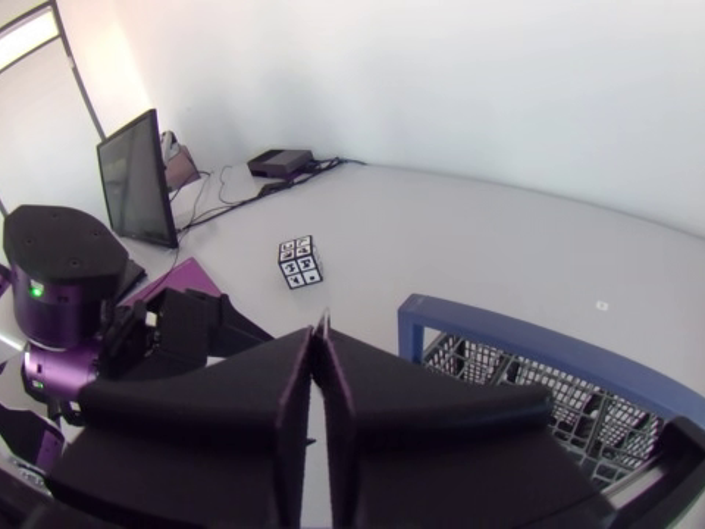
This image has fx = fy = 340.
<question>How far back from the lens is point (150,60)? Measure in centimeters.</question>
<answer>155.3cm</answer>
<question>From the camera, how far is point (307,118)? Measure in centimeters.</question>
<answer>100.2cm</answer>
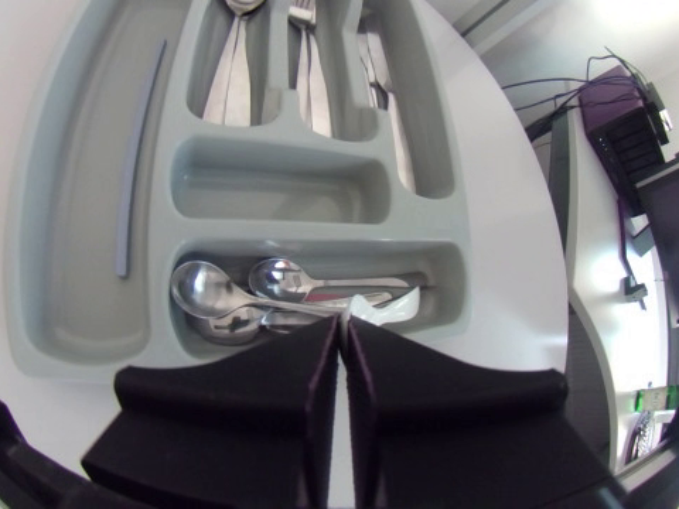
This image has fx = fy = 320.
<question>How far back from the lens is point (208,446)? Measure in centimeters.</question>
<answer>3.7cm</answer>
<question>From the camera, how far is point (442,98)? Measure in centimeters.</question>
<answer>23.0cm</answer>
